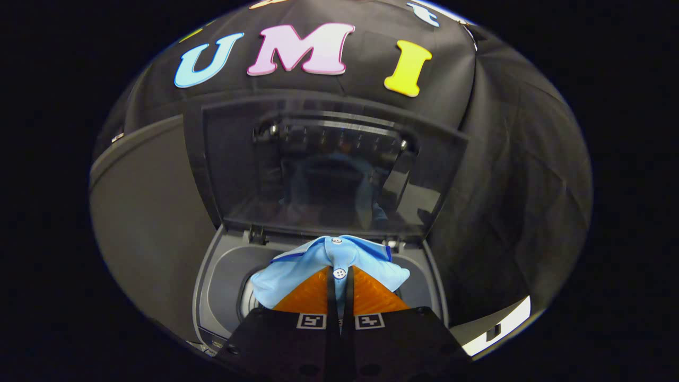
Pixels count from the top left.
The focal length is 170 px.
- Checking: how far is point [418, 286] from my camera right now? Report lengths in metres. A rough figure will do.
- 0.24 m.
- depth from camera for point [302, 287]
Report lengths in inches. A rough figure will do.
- 4 in.
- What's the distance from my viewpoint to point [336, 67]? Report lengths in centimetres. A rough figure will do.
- 44 cm.
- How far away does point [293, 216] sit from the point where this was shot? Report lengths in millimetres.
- 267 mm.
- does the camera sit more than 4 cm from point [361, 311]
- Yep.
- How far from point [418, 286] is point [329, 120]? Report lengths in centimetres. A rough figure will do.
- 32 cm.
